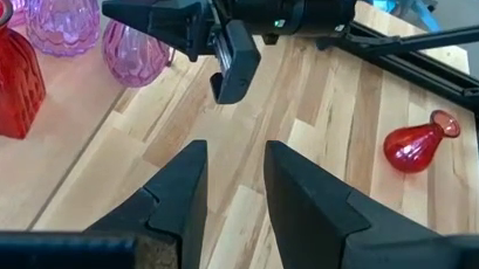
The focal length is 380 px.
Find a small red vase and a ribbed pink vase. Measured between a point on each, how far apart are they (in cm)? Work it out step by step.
Small red vase: pixel (410, 143), depth: about 53.9 cm
Ribbed pink vase: pixel (137, 57), depth: about 33.2 cm
Gap in the image plane: about 36.7 cm
Depth gap = 53.9 - 33.2 = 20.7 cm
Straight-line distance = sqrt(gap in the image plane^2 + depth gap^2) = sqrt(36.7^2 + 20.7^2) = 42.1 cm
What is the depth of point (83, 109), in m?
0.331
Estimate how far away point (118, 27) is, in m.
0.314
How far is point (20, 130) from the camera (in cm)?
29.3
